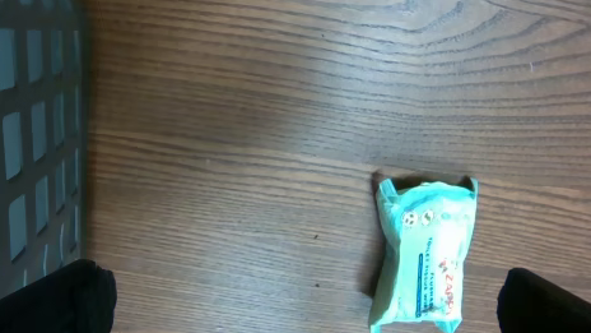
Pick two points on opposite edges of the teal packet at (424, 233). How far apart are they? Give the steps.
Real size ≈ 10.1 cm
Edge pixels: (419, 320), (427, 182)
Size in pixels = √((427 - 419)² + (320 - 182)²) = 138 px
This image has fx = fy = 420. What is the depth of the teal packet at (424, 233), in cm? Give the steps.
Distance = focal length × real size / size in pixels = 420 × 10.1 / 138 = 30.7 cm
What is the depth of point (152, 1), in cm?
26.6
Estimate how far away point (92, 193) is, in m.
0.30
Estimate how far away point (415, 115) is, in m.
0.29
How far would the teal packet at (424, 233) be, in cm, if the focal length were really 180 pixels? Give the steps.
Distance = focal length × real size / size in pixels = 180 × 10.1 / 138 = 13.2 cm
